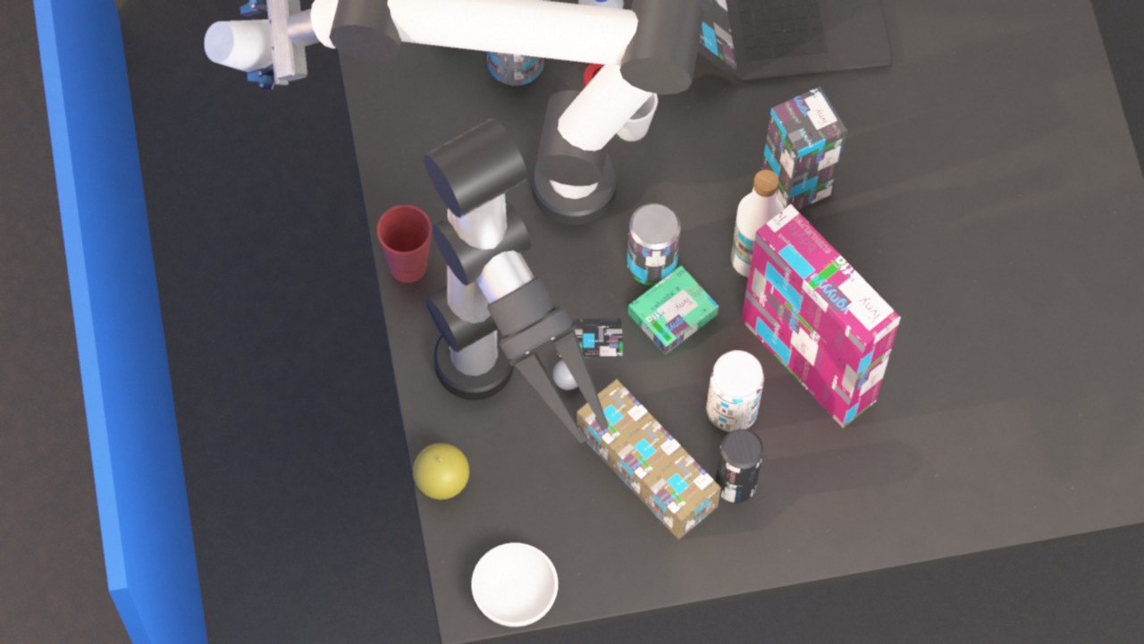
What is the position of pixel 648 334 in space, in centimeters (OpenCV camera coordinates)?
(10.0, 1.6, 369.8)

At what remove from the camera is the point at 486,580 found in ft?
11.66

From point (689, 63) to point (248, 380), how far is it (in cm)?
135.1

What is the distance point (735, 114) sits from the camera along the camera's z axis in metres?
3.83

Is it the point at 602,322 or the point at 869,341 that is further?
the point at 602,322

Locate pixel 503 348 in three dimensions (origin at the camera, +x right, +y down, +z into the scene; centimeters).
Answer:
(-7.9, 3.0, 324.6)

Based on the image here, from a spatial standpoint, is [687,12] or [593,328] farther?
[593,328]

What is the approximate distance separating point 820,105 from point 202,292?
1.30 meters

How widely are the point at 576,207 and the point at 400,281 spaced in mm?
253

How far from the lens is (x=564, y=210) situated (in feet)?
12.26

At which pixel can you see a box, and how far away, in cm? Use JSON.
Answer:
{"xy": [804, 148], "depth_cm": 360.8}

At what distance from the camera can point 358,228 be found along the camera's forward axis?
457.2 centimetres

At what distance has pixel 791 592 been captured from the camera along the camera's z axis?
433.4 centimetres

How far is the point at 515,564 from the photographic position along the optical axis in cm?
356.5

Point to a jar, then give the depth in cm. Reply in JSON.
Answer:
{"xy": [735, 391], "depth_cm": 353.4}

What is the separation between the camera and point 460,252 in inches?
126.19

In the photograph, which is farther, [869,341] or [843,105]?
[843,105]

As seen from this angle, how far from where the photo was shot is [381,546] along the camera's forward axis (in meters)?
4.36

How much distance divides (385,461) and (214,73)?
750mm
